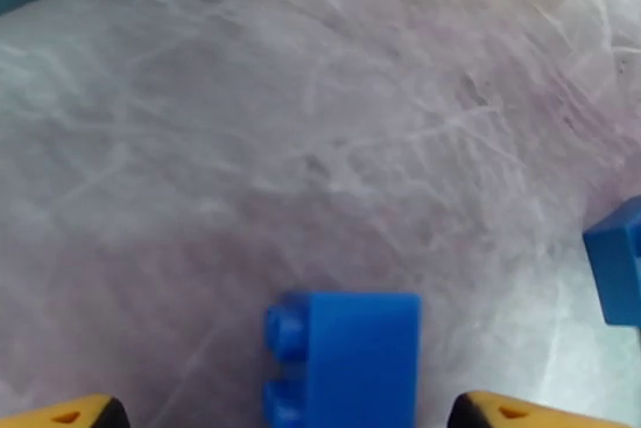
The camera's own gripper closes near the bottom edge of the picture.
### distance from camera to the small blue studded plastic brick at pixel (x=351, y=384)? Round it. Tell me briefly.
Around 0.08 meters.

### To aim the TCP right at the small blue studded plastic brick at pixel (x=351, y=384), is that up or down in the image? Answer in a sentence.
Move up in the image.

